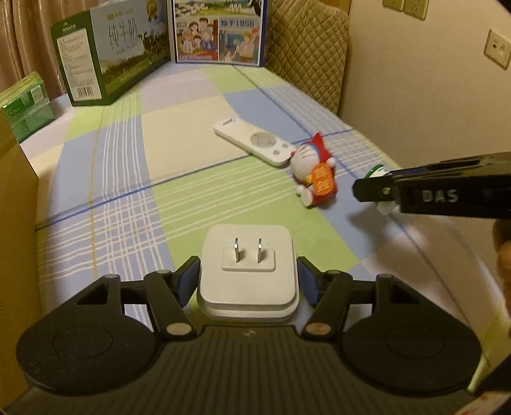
(1) Suppose you skip the white plug adapter except when it is nearer the camera than the red Doraemon toy. Do you skip the white plug adapter?
Solution: no
(2) If you index the photo as a matrix with rows counted from the top, does the white plug adapter sit in a later row than the red Doraemon toy?
Solution: yes
(3) A curtain is raised over the photo from its bottom edge. Which of the white plug adapter or the white remote gets covered first?
Solution: the white plug adapter
(4) If a ripple spread out evenly in all directions from the camera, which object would it pass first, the red Doraemon toy or the white plug adapter?
Solution: the white plug adapter
